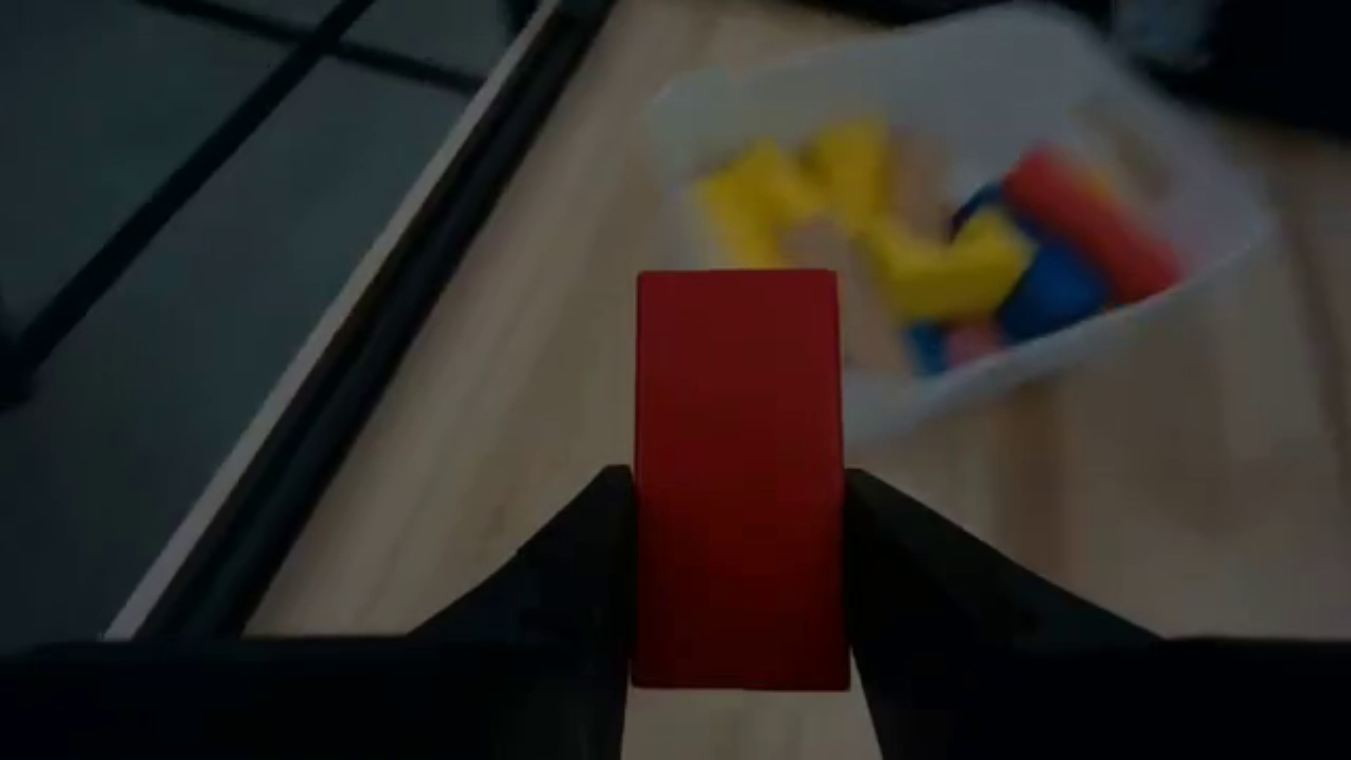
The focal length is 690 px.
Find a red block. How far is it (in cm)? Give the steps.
Location: (739, 461)
Endpoints: (739, 271), (739, 687)
Size in pixels = 687 - 271 = 416 px
True size ≈ 5.6 cm
Distance from the camera = focal length * true size / size in pixels = 690 * 5.6 / 416 = 9.3 cm
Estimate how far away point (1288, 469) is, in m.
0.272
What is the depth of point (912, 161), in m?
0.279
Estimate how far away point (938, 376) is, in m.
0.245
